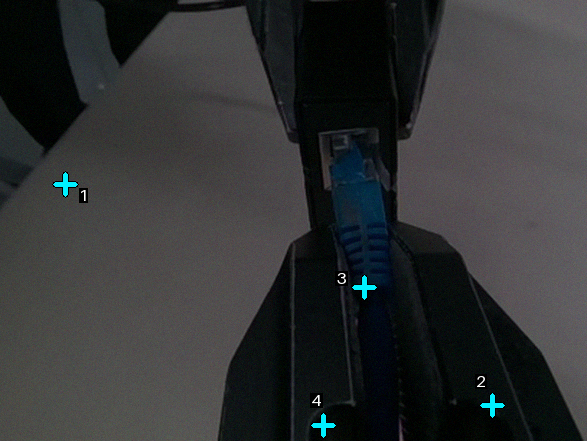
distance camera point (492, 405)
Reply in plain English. Point (492, 405) appears at a camera distance of 5.9 cm.
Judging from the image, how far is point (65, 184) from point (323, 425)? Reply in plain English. The estimated distance from point (323, 425) to point (65, 184) is 24.8 cm.
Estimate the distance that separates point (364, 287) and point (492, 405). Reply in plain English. The straight-line distance between point (364, 287) and point (492, 405) is 2.9 cm.
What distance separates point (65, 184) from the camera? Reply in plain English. The z-distance from the camera to point (65, 184) is 27.8 cm.
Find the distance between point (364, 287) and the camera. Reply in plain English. From where the picture was taken, point (364, 287) is about 8.5 cm away.
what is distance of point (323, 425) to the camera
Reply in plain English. Seen from the camera, point (323, 425) lies at a depth of 6.1 cm.
